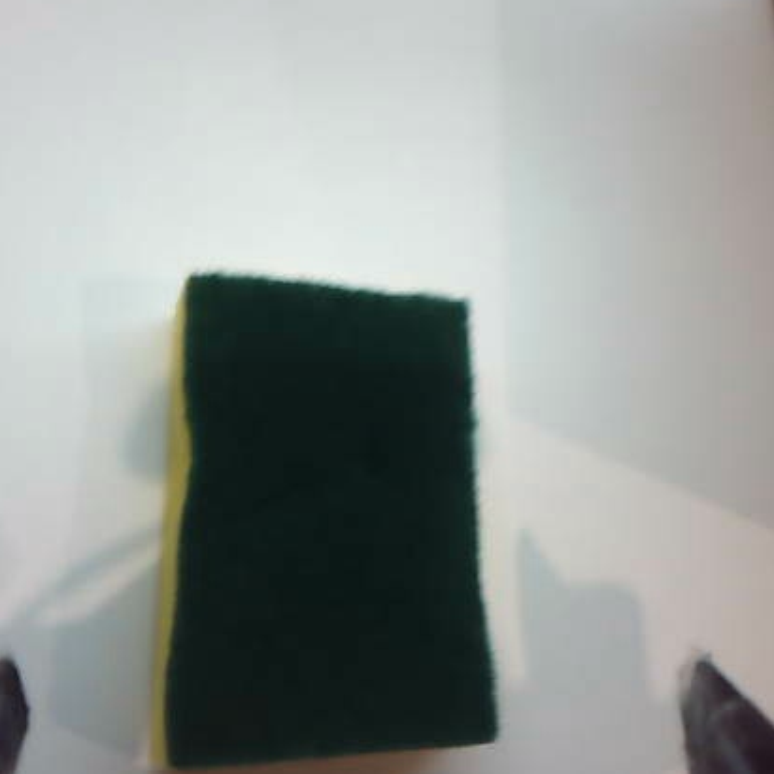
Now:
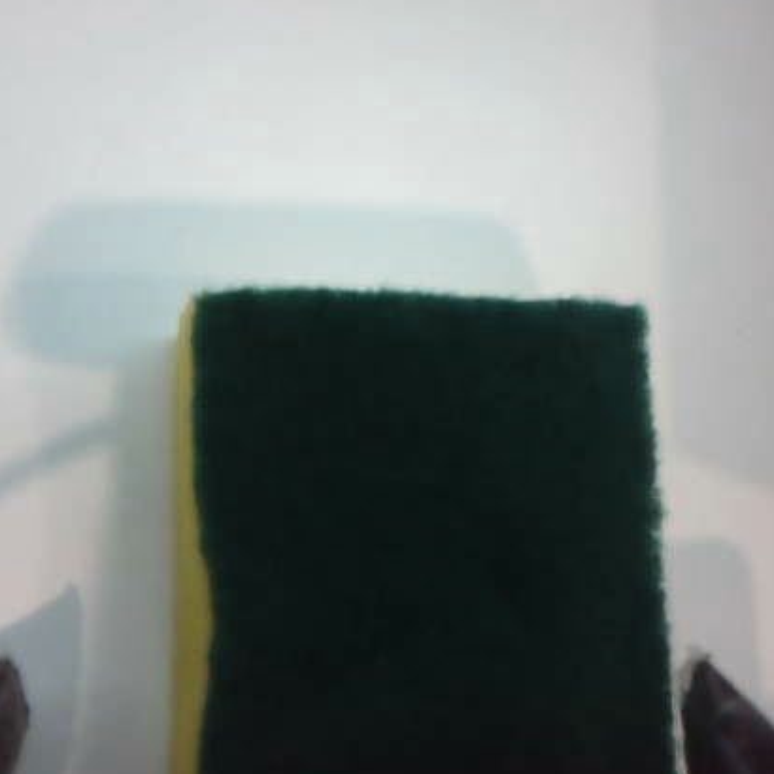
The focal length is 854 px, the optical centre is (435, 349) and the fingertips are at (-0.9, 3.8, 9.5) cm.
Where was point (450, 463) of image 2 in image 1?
[337, 383]
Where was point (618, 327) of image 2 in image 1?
[451, 312]
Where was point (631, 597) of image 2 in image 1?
[454, 474]
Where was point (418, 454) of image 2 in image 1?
[317, 375]
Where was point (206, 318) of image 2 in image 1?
[194, 287]
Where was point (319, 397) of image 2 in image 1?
[256, 336]
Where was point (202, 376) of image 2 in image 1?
[191, 319]
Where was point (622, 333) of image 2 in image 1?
[453, 315]
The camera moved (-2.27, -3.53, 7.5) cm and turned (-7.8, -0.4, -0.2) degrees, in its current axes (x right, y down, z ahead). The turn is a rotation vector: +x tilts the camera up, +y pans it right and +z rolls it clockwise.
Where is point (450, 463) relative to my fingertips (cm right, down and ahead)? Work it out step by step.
In image 1: (337, 383)
Lens distortion: small
With the camera's turn undone = (337, 383) rotated by (7.8, 0.4, 0.2) degrees = (343, 266)
Disparity in y = 266 - 463 = -197 px
Pixels from centre = 266 - 349 = -83 px
Depth = (focal length * move down - pixels from centre * move ahead) / disparity = (854 * (-3.53) - (-83) * 7.5) / (-197) = (-3014.62 - (-622.5)) / (-197) = -2392.12 / (-197) = 12.1 cm
Right of the camera = (x - centre x) * depth / focal length = (450 - 435) * 12.1 / 854 = 0.2 cm
Down from the camera = (y - centre y) * depth / focal length = (463 - 349) * 12.1 / 854 = 1.6 cm
Offset = (right, down, depth) - fingertips = (0.2, 1.6, 12.1) - (-0.9, 3.8, 9.5) = (1.1, -2.2, 2.6) cm
Is that point where the fingertips would close? no
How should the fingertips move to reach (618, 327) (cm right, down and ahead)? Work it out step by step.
In image 1: (451, 312)
Lens distortion: small
With the camera's turn undone = (451, 312) rotated by (7.8, 0.4, 0.2) degrees = (458, 194)
Disparity in x = 458 - 618 = -160 px
Pixels from centre = 458 - 435 = 23 px
Depth = (focal length * move right - pixels from centre * move ahead) / disparity = (854 * (-2.27) - 23 * 7.5) / (-160) = (-1938.58 - 172.5) / (-160) = -2111.08 / (-160) = 13.2 cm
Right of the camera = (x - centre x) * depth / focal length = (618 - 435) * 13.2 / 854 = 2.8 cm
Down from the camera = (y - centre y) * depth / focal length = (327 - 349) * 13.2 / 854 = -0.3 cm
Offset = (right, down, depth) - fingertips = (2.8, -0.3, 13.2) - (-0.9, 3.8, 9.5) = (3.7, -4.1, 3.7) cm
Is that point where the fingertips would close? no
